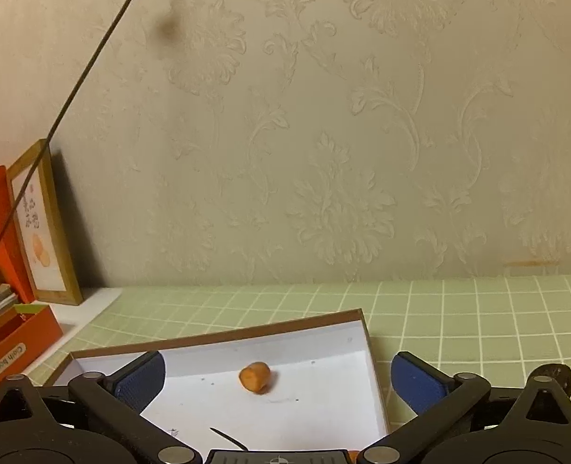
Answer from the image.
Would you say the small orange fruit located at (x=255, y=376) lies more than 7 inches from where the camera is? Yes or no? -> Yes
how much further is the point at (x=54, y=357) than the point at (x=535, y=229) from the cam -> Approximately 3.3 inches
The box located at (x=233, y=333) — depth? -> Approximately 12.1 inches
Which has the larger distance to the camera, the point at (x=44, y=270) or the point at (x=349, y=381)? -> The point at (x=44, y=270)
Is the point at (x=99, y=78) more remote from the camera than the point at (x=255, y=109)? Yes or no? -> Yes
